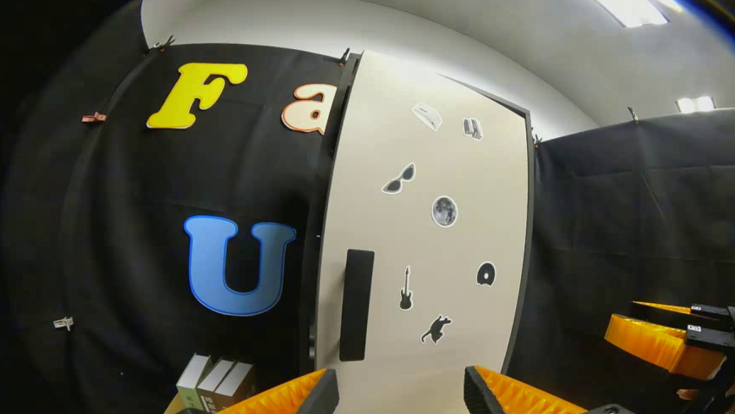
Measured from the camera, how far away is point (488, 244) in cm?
39.9

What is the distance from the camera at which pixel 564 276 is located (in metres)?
0.846

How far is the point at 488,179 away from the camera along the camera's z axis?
41.9 centimetres

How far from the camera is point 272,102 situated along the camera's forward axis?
79.6 centimetres

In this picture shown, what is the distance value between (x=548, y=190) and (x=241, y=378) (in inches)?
53.90

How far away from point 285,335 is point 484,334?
0.577m

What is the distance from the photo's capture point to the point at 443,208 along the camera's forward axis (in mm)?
380

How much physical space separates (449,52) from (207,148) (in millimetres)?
1433

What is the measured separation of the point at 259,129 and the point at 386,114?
0.546m

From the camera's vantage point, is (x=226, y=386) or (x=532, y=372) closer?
(x=226, y=386)

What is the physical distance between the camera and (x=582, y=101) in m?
1.839

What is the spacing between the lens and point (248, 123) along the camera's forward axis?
2.474 feet

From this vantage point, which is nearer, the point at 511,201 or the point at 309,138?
the point at 511,201

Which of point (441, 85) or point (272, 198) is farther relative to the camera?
point (272, 198)

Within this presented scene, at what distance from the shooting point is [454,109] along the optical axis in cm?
42.0

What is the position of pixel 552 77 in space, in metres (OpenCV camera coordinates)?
(1.568, -1.413, 1.746)

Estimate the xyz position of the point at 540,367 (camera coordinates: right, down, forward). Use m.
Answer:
(0.707, 0.738, 0.758)
